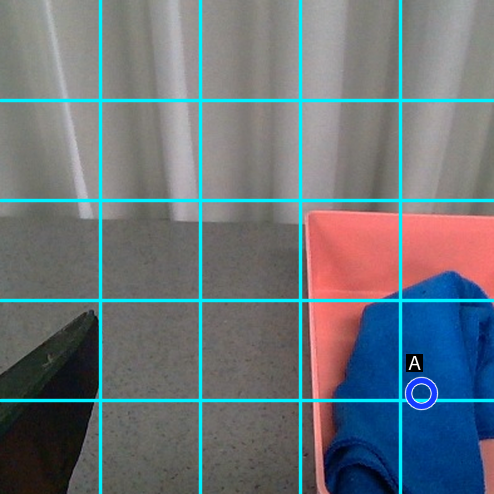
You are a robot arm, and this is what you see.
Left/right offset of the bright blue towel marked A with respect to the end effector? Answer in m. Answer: right 0.119
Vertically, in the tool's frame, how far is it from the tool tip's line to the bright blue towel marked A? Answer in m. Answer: down 0.245
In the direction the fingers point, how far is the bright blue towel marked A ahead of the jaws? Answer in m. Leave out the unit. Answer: 0.193
